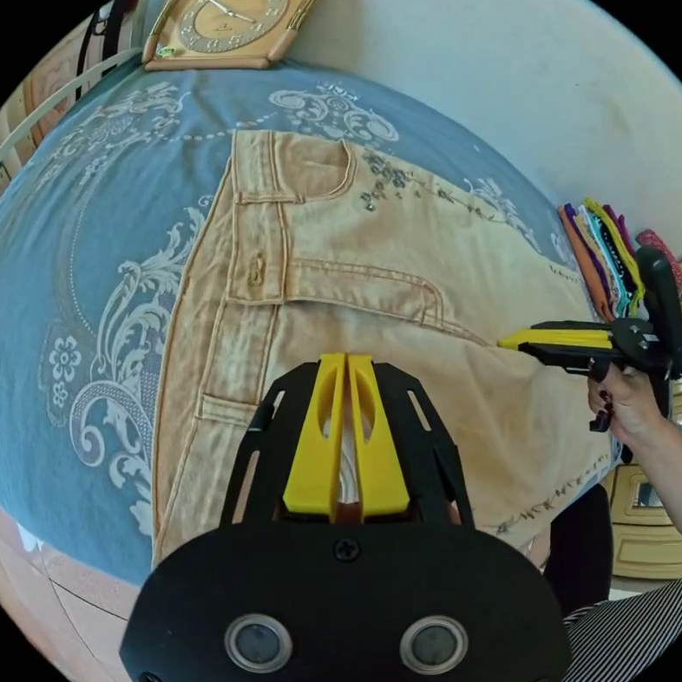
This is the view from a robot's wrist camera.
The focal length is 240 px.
distance from camera to the point at (151, 358)? Give it in cm. -> 18cm
When you look at this photo, can you tell me which of the two, the point at (414, 306) or the point at (294, 292), is positioned farther away from the camera that took it? -> the point at (414, 306)
Guess how far the point at (475, 331) is from the lens. Give it in cm. -> 29cm
What is the depth value of the point at (156, 217)? Give it in cm. -> 22cm
Measure the straight-line distance from the point at (151, 358) to the point at (294, 292). Give it in cm. -> 15cm
The point at (147, 360) — depth? Give it in cm. -> 18cm
Report the point-to-point distance between the point at (147, 360) and the point at (156, 217). Give it in cm. -> 17cm
